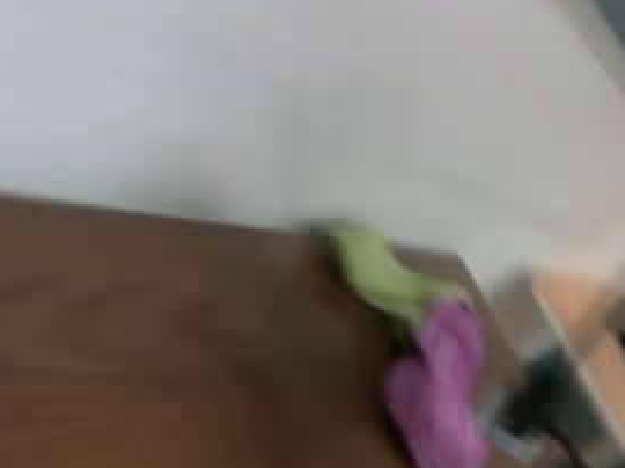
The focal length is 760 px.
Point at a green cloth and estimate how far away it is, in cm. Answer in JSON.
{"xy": [371, 269], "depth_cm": 85.0}
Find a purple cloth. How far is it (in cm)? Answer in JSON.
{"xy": [443, 404], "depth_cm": 81.6}
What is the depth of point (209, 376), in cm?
58.6
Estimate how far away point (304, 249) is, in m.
0.84
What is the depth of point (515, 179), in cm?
106.6
